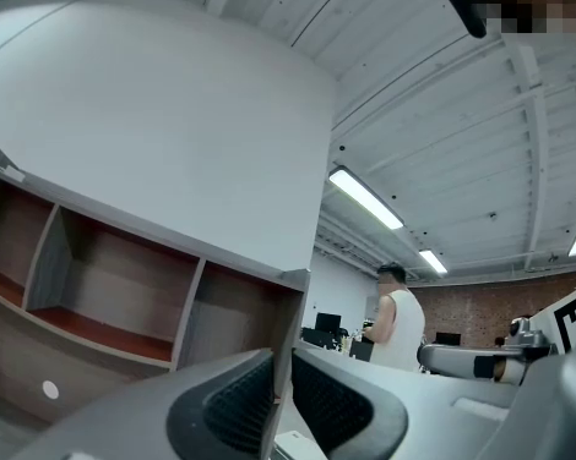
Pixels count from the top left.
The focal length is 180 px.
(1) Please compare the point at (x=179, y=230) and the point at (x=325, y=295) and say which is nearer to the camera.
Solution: the point at (x=179, y=230)
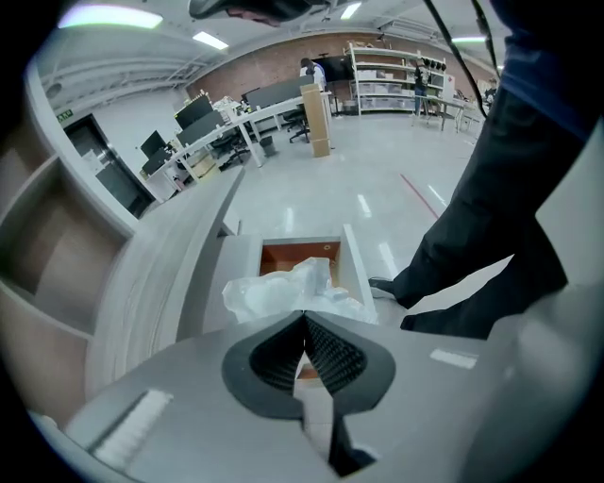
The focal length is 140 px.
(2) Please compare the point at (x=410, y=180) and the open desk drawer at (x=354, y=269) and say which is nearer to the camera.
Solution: the open desk drawer at (x=354, y=269)
